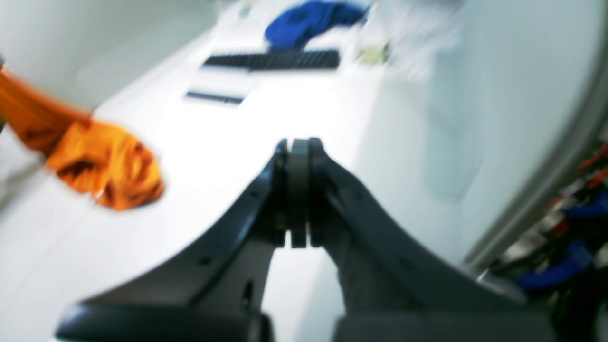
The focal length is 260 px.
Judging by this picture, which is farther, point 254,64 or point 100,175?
point 254,64

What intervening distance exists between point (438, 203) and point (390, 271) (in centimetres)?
42.1

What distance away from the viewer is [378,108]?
0.60m

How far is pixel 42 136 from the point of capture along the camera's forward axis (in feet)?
1.80

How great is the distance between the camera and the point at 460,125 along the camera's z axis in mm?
539

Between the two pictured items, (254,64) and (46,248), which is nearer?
(46,248)

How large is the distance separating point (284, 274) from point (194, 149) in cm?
34.9

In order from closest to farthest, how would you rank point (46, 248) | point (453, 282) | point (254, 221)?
1. point (453, 282)
2. point (254, 221)
3. point (46, 248)

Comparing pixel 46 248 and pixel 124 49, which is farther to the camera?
pixel 124 49

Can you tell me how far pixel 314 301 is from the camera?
0.34 m

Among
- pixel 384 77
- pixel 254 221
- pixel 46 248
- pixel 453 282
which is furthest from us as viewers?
pixel 384 77

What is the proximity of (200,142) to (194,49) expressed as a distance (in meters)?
0.51

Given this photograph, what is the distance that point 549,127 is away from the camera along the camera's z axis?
198 mm

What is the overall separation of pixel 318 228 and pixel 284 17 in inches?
39.35

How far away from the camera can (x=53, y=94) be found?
2.055ft

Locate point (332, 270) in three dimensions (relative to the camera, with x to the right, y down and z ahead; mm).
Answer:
(39, 140, 368)

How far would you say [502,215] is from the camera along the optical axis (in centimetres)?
26.4

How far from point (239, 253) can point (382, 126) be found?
1.776 feet

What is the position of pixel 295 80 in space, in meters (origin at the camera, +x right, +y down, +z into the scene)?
(-0.025, -0.251, 0.717)

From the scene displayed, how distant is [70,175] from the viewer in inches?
21.06

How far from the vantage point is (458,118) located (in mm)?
553

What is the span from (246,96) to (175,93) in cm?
21.6

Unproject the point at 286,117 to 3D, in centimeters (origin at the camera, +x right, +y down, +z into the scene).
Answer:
(-4.4, -12.7, 61.1)
